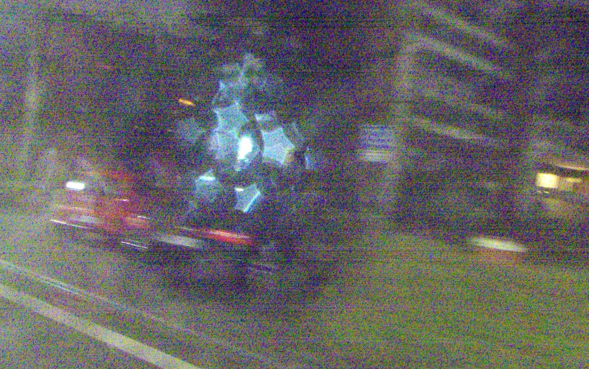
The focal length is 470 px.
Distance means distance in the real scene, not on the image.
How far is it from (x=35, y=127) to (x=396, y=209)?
38.7 feet

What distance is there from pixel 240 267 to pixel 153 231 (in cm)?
131

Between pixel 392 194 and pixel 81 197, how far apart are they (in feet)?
33.4

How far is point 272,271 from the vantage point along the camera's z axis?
23.3ft

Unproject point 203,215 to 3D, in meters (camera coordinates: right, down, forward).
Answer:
(-1.19, 0.41, 6.29)

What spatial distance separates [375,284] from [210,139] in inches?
449

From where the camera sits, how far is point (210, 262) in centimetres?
613

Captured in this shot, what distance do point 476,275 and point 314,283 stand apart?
3504mm

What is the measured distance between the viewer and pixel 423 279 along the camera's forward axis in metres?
4.80

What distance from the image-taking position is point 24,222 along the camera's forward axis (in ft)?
40.7

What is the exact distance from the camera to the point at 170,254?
6.27 m

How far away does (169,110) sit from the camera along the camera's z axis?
1859 cm

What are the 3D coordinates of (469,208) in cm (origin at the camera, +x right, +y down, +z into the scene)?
(516, 69, 1340)

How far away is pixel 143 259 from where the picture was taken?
6.37 meters

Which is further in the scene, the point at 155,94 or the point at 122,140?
the point at 155,94

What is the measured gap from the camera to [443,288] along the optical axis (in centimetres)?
483

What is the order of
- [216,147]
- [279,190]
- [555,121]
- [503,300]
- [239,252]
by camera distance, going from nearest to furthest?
1. [503,300]
2. [239,252]
3. [216,147]
4. [555,121]
5. [279,190]

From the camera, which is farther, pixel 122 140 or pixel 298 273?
pixel 122 140

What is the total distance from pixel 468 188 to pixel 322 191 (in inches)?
285

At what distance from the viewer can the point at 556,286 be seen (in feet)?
15.7

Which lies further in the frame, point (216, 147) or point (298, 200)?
point (298, 200)

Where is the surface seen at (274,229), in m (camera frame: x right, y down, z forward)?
(-0.27, 0.60, 6.48)

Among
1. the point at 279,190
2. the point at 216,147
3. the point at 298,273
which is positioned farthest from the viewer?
the point at 279,190
